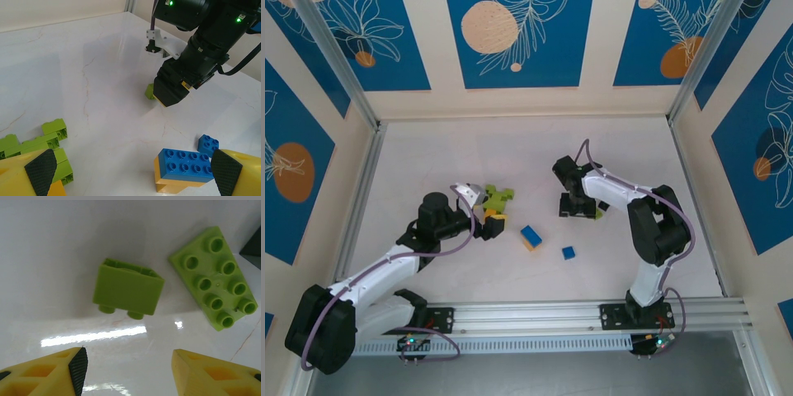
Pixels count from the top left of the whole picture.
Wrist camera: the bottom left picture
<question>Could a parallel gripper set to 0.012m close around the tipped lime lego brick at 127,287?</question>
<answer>Nope.</answer>
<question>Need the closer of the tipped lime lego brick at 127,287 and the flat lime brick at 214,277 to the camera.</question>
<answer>tipped lime lego brick</answer>
